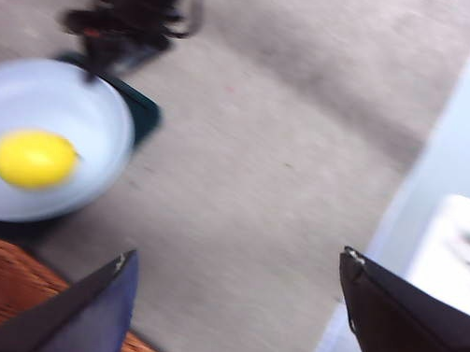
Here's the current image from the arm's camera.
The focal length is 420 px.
Input: Would a small leftward step of the gripper, as seen by the wrist camera, shrink its side-to-side gap to the lemon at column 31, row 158?
Output: yes
Input: To get the lemon farther from the gripper, should someone slide it left or right in the camera image?
Output: left
